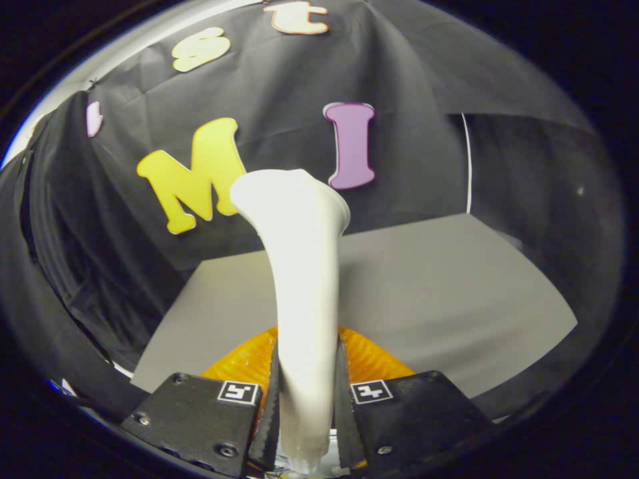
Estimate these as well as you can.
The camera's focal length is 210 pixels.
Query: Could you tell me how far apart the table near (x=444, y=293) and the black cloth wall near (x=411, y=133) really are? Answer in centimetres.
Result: 52.7 centimetres
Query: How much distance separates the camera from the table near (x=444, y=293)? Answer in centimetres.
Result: 18.7 centimetres
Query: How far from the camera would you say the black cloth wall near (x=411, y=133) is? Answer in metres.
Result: 0.495 metres
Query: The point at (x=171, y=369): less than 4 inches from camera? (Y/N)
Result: N
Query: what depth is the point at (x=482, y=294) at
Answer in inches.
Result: 6.5 inches
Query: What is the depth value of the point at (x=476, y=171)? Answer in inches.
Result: 18.3 inches
